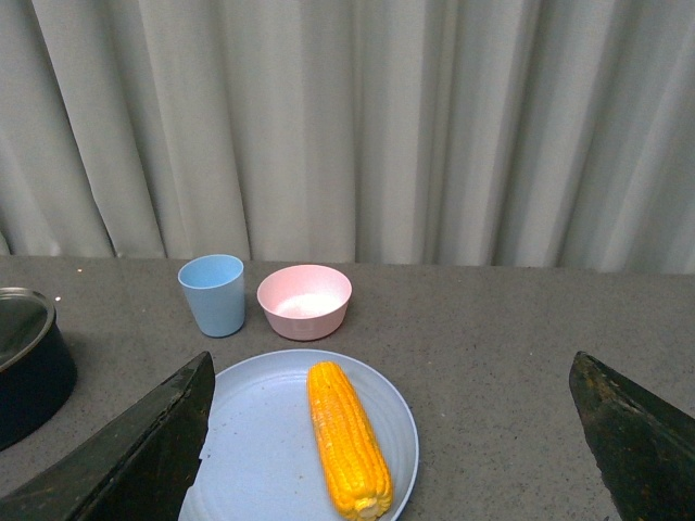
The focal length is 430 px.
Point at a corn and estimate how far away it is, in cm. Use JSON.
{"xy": [355, 471], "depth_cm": 32.8}
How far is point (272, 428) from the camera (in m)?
0.42
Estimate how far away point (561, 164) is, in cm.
60.8
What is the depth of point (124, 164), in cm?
62.1
